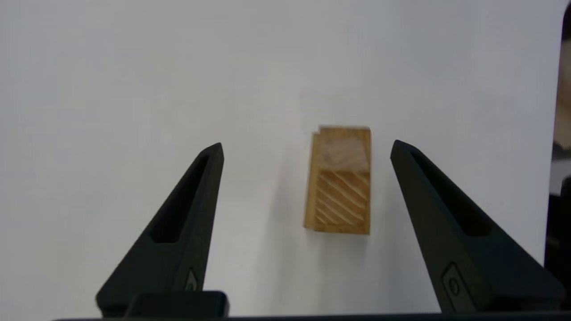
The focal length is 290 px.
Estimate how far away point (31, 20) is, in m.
0.25
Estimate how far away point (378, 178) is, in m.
0.20
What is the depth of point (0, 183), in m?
0.22
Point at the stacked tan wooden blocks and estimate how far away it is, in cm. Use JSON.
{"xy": [341, 179], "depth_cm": 16.1}
